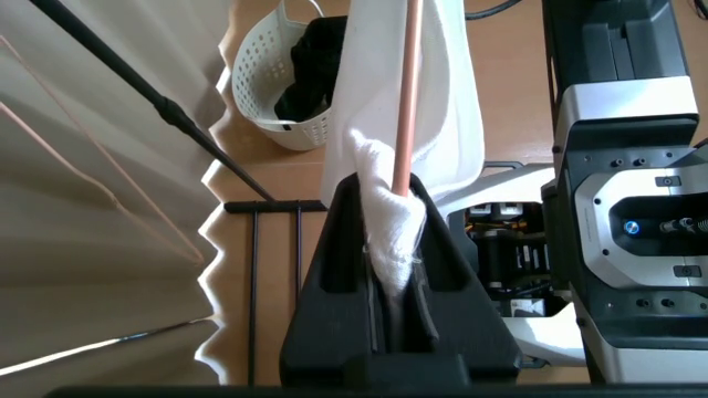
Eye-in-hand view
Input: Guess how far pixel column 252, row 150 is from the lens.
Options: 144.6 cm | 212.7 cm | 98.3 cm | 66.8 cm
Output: 144.6 cm
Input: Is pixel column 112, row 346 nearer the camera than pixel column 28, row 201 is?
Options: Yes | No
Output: No
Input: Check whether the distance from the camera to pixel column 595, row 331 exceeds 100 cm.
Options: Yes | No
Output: No
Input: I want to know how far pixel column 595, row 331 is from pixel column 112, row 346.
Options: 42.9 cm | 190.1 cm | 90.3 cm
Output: 90.3 cm
